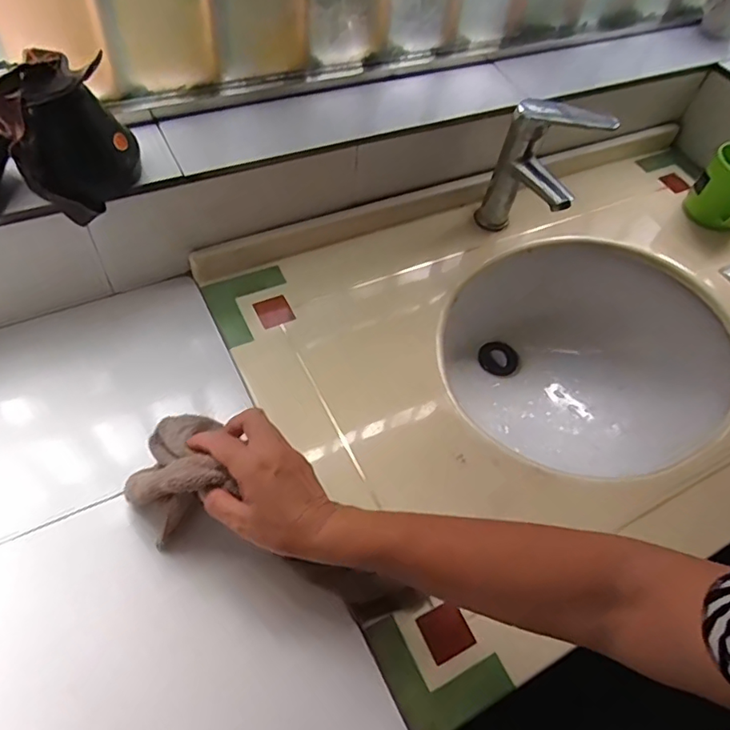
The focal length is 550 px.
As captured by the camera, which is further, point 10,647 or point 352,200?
point 352,200

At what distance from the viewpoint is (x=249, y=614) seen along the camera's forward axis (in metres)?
0.469

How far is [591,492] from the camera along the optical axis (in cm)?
54.9

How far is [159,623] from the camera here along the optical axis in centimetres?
46.3

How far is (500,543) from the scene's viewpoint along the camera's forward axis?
359 mm

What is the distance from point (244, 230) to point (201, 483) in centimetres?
39.3

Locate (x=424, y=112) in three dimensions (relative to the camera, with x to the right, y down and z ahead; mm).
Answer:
(83, -351, 765)

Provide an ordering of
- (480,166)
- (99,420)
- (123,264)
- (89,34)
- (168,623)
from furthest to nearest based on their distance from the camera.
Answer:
(99,420)
(480,166)
(123,264)
(89,34)
(168,623)

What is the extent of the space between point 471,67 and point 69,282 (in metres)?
0.592

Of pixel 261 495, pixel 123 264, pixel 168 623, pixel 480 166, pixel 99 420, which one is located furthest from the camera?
pixel 99 420

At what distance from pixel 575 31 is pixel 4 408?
3.238 feet

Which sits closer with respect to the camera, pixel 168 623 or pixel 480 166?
pixel 168 623

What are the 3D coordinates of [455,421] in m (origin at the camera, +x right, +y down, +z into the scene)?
(0.093, 0.058, 0.565)

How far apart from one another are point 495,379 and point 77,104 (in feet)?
2.048

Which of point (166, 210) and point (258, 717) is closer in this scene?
point (258, 717)

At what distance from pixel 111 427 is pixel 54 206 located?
24.13 inches

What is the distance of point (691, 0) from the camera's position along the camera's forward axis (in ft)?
2.647

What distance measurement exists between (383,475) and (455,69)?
0.550 meters

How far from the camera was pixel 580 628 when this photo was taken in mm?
342

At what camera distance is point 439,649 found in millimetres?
458

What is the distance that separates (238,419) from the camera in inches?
18.24

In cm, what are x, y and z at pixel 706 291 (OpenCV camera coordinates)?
(46.1, -9.9, 74.3)

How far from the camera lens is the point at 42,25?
498 mm
